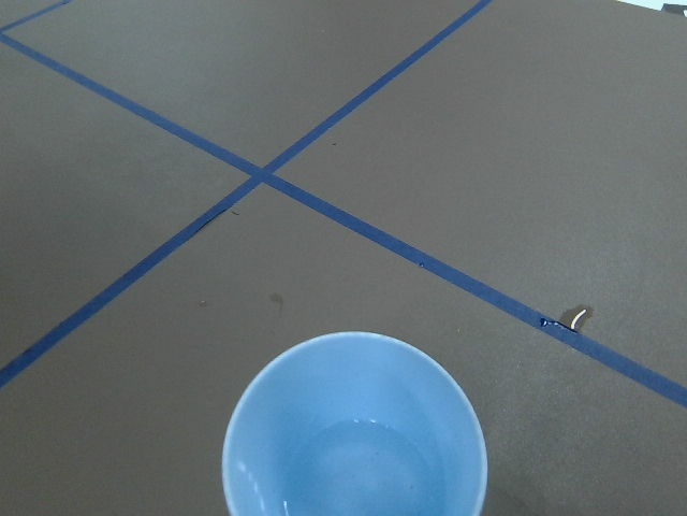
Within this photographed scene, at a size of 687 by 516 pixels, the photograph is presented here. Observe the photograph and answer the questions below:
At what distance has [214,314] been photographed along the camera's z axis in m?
0.28

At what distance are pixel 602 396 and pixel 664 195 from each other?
0.16 meters

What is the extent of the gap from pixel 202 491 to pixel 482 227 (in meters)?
0.21

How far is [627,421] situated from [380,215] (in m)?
0.18

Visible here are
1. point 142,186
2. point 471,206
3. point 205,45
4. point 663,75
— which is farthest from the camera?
point 205,45

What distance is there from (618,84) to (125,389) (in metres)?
0.42

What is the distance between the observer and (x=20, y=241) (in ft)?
1.06

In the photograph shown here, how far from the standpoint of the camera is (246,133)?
385 millimetres

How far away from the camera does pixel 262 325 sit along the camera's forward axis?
273 millimetres

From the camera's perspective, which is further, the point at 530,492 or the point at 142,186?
the point at 142,186

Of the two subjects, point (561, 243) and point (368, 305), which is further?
point (561, 243)

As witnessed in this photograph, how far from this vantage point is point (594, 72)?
1.361ft

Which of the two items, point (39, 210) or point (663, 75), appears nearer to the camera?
point (39, 210)

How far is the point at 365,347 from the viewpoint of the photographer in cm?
16.9

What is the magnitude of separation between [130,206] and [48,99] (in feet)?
0.58

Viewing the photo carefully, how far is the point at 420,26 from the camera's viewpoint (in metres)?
0.48

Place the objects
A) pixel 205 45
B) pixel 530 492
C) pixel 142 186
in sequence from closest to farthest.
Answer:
1. pixel 530 492
2. pixel 142 186
3. pixel 205 45

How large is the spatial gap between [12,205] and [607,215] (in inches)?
15.76

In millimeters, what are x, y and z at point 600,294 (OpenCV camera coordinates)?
(143, 21, 275)

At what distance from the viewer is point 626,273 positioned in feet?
0.93

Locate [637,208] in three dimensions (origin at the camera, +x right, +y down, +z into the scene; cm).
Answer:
(18.7, -3.1, 31.5)

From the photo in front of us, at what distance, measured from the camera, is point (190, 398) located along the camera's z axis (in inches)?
9.76

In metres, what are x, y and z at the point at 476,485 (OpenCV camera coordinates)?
(0.039, 0.068, 0.146)
